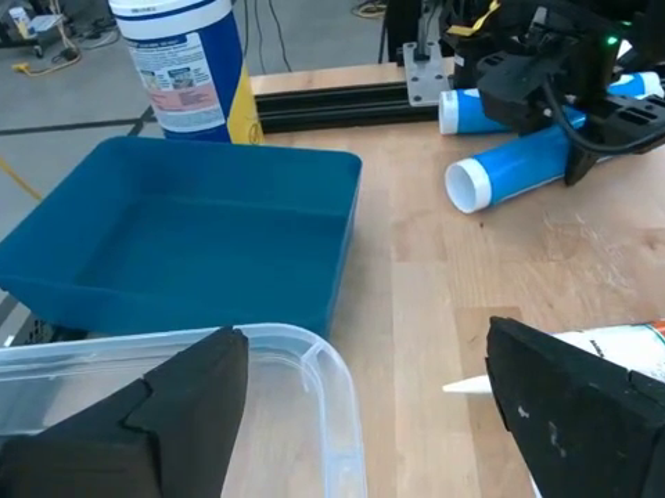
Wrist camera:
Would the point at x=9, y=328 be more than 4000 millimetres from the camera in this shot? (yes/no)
no
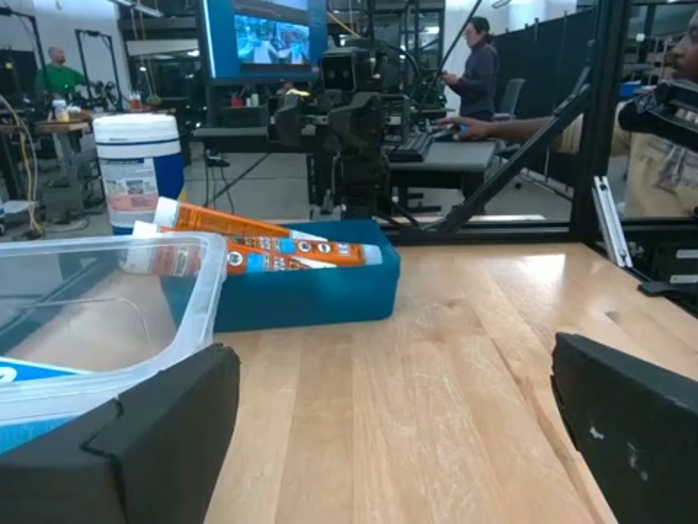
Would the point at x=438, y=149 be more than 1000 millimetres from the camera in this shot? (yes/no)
yes
